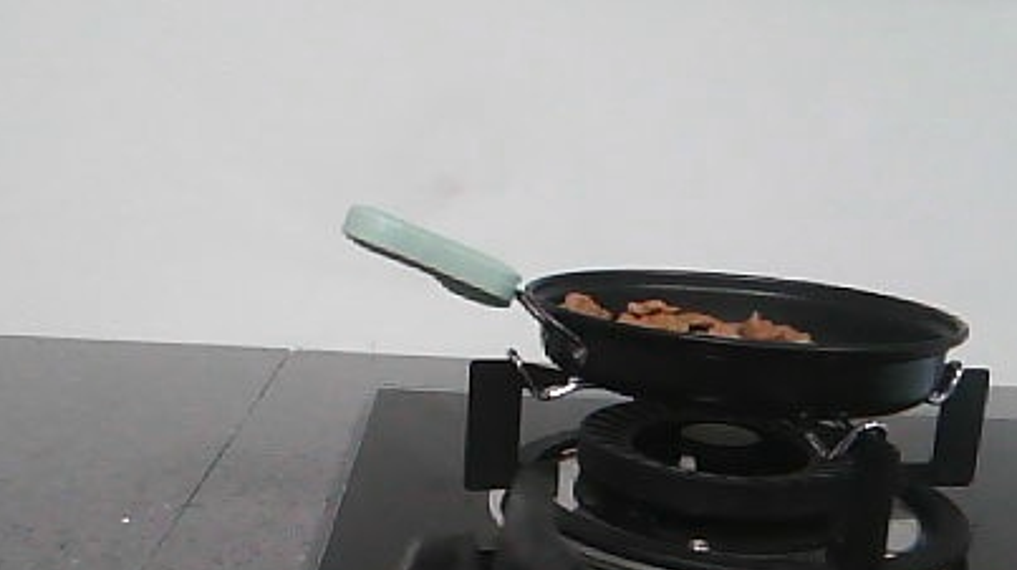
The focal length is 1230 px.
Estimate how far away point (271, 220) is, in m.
0.729
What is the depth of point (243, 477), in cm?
52.2
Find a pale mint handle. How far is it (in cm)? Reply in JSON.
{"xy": [463, 268], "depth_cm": 41.0}
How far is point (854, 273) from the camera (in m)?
0.746
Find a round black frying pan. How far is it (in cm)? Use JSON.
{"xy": [871, 361], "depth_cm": 40.2}
